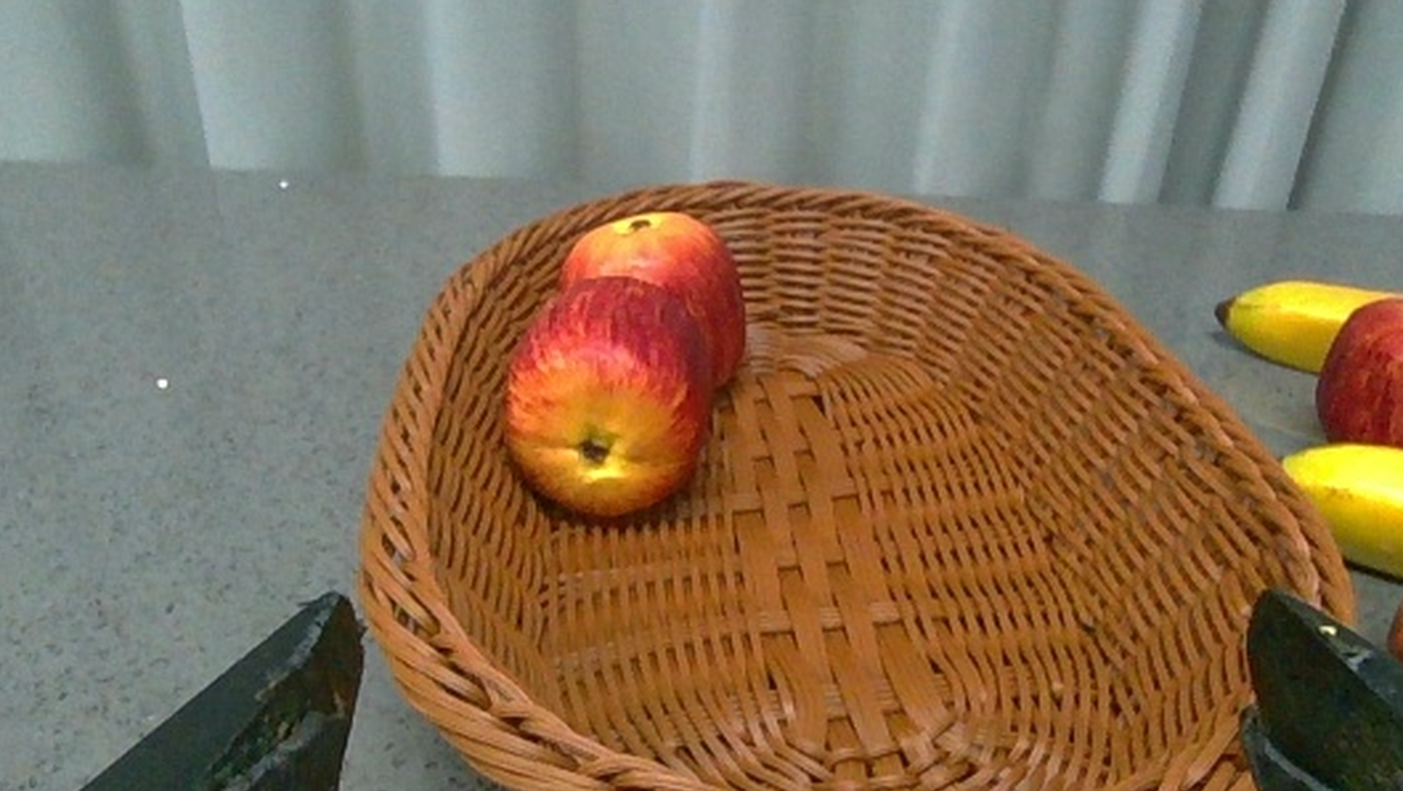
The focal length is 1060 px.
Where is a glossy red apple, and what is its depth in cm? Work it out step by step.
Location: (672, 250)
Endpoints: (596, 229), (745, 326)
Size in pixels = sqrt((745 - 596)^2 + (326 - 229)^2) = 178 px
Real size: about 6.3 cm
Depth = focal length * real size / size in pixels = 1060 * 6.3 / 178 = 37.5 cm
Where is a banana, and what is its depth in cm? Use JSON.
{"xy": [1391, 503], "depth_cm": 33.5}
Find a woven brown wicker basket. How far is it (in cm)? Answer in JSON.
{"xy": [900, 688], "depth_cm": 27.9}
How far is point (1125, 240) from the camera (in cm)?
60.9
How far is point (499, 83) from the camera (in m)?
0.647
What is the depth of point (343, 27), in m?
0.658
